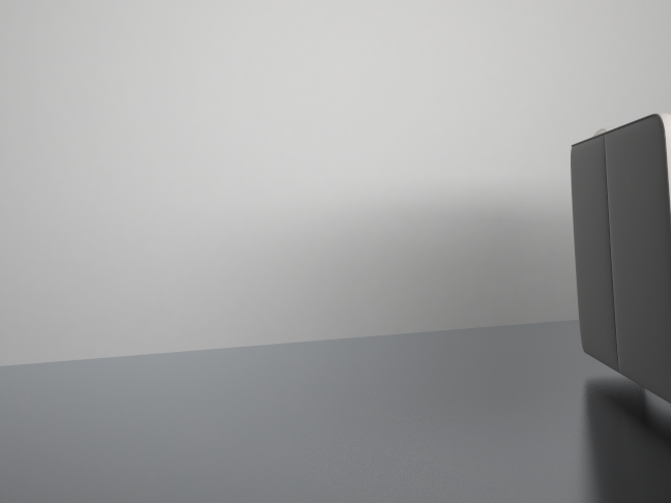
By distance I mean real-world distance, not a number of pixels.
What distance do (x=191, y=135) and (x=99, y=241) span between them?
0.51 m

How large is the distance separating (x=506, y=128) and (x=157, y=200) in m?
1.54

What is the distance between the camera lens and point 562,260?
403 centimetres

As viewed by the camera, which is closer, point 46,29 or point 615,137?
point 615,137

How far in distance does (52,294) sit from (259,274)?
2.47 ft

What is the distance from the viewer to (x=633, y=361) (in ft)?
7.22

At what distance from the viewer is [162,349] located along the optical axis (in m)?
3.36

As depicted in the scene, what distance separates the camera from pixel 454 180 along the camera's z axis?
12.5ft

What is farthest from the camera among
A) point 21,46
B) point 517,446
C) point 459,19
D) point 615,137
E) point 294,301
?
point 459,19

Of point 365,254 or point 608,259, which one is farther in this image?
point 365,254

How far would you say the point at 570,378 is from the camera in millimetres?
2601

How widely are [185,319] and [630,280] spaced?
1752mm

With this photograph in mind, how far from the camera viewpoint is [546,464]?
1.72 meters

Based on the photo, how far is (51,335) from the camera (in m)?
3.22

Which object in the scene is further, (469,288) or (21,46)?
(469,288)

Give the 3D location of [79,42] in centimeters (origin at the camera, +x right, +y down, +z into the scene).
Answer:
(-93, -75, 322)

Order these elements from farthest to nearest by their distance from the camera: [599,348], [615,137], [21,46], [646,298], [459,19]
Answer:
[459,19] > [21,46] > [599,348] > [615,137] > [646,298]

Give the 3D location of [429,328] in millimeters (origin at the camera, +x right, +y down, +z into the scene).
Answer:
(380, 307, 3779)

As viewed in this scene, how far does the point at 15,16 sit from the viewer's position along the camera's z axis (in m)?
3.14

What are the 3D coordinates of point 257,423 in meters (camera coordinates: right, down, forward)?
(-0.18, 0.38, 2.13)

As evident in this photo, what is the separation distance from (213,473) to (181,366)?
1.33 m

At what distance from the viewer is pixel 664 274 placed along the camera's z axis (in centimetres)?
192

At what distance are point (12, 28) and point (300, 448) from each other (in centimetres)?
201
